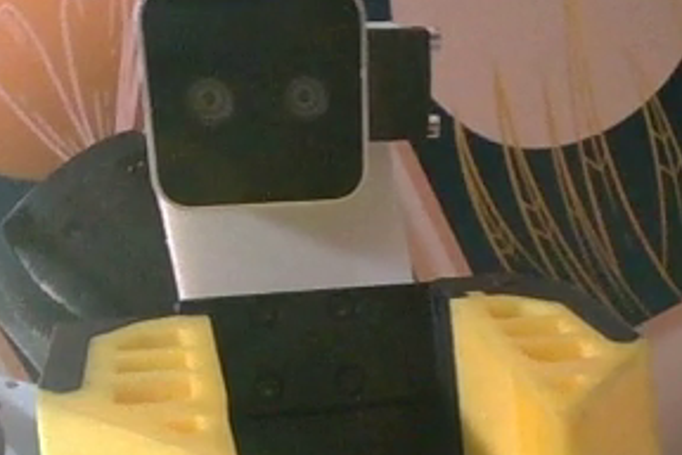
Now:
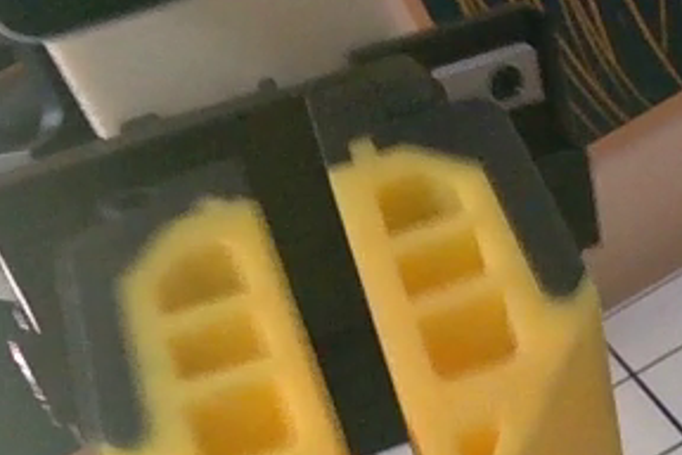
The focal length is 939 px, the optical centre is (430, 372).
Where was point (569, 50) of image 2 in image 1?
[578, 264]
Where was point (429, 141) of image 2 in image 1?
moved
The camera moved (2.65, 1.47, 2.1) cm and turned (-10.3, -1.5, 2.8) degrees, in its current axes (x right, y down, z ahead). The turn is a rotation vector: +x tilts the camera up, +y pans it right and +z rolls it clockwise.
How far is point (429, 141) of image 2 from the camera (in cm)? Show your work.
In image 1: it moved, so can't triangulate
Depth ~ 12.9 cm
